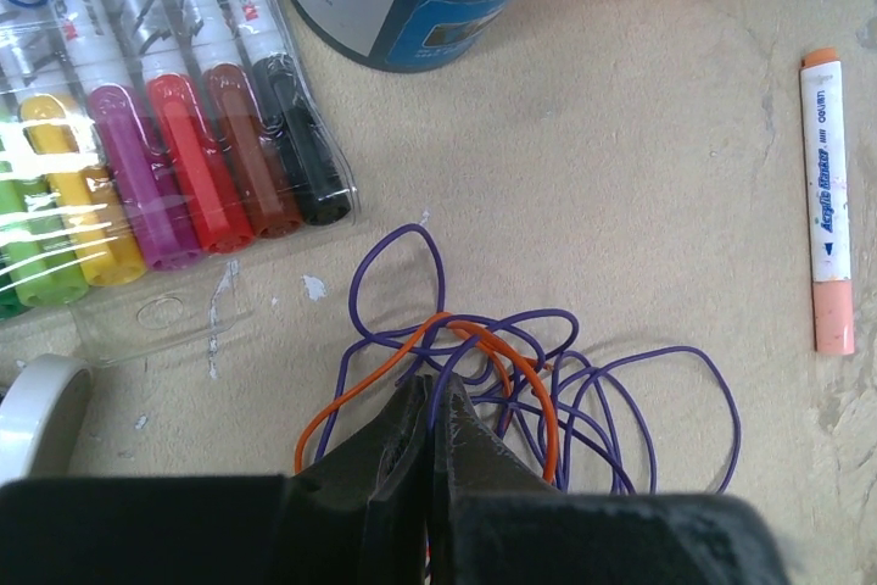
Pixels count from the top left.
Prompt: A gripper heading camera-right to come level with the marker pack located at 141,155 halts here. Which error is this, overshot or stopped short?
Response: Overshot

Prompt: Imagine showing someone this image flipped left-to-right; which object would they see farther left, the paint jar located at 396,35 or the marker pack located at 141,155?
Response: The paint jar

